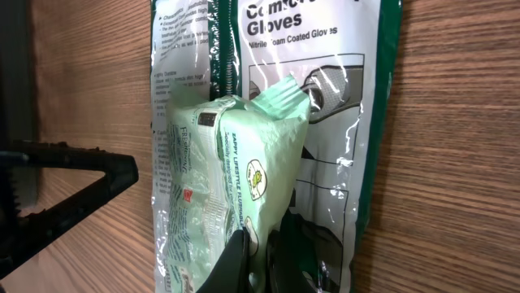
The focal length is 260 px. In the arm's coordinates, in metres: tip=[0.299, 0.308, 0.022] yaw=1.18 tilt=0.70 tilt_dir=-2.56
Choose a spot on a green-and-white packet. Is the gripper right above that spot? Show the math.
Green-and-white packet: pixel (237, 137)
Where the gripper would land: (298, 218)
Offset right in the picture ≈ -0.001 m
Offset up in the picture ≈ 0.039 m
Picture right, in the arm's axes = (cos(yaw), sin(yaw)) = (cos(1.18), sin(1.18)) = (0.381, 0.925)
Picture up, in the arm's axes = (-sin(yaw), cos(yaw)) = (-0.925, 0.381)
Move = offset right · picture right + offset up · picture up = -0.001 · (0.381, 0.925) + 0.039 · (-0.925, 0.381) = (-0.036, 0.014) m
Goal = tip + move = (0.299, 0.308) + (-0.036, 0.014) = (0.263, 0.322) m
Length of the move = √((-0.036)² + 0.014²) = 0.039 m
Lined up (within 0.02 m)? 0.039 ≥ 0.02, so no
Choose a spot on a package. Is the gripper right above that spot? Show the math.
Package: pixel (231, 45)
Where the gripper would land: (298, 218)
Offset right in the picture ≈ -0.027 m
Offset up in the picture ≈ 0.080 m
Picture right, in the arm's axes = (cos(yaw), sin(yaw)) = (cos(1.18), sin(1.18)) = (0.381, 0.925)
Picture up, in the arm's axes = (-sin(yaw), cos(yaw)) = (-0.925, 0.381)
Move = offset right · picture right + offset up · picture up = -0.027 · (0.381, 0.925) + 0.080 · (-0.925, 0.381) = (-0.084, 0.006) m
Goal = tip + move = (0.299, 0.308) + (-0.084, 0.006) = (0.215, 0.314) m
Length of the move = √((-0.084)² + 0.006²) = 0.084 m
Lined up (within 0.02 m)? 0.084 ≥ 0.02, so no
